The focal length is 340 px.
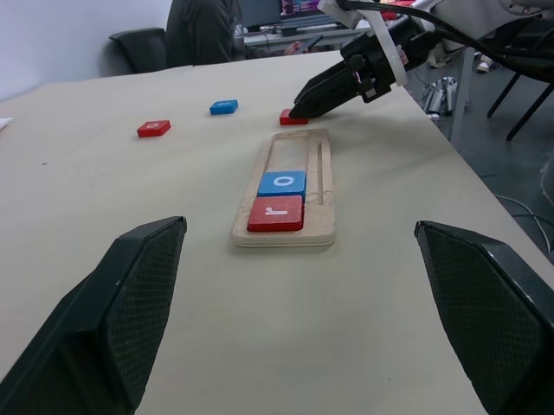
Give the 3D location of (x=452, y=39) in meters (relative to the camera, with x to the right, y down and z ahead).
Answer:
(0.149, -0.144, 0.286)

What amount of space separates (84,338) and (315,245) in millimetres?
162

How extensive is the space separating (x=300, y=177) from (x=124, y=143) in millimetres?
263

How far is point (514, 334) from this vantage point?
0.062m

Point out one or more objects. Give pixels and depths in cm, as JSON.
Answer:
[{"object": "person", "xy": [204, 30], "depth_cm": 92.6}]

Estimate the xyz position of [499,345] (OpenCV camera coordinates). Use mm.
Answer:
(44, 27, 66)

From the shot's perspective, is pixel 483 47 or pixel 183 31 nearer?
pixel 483 47

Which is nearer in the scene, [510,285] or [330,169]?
[510,285]

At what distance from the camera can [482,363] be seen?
0.232 ft

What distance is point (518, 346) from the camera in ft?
0.201

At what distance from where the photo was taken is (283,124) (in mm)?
383

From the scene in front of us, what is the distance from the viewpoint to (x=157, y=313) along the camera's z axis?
7.9cm

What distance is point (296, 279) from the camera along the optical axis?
18.6cm

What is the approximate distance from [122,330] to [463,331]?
0.240 ft

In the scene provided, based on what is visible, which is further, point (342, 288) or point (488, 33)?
point (488, 33)

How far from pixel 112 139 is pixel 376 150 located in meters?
0.323

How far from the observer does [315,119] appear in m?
0.392

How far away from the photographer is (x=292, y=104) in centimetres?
44.6
